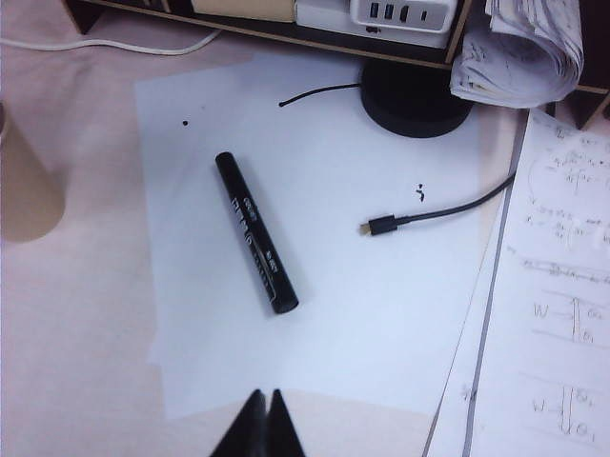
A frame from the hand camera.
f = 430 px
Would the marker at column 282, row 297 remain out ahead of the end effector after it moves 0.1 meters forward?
Yes.
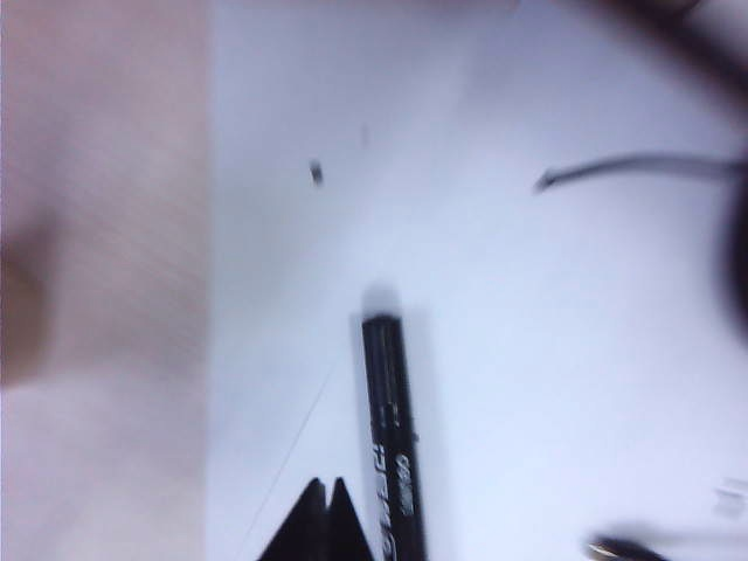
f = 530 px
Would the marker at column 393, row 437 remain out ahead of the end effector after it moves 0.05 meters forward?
Yes.
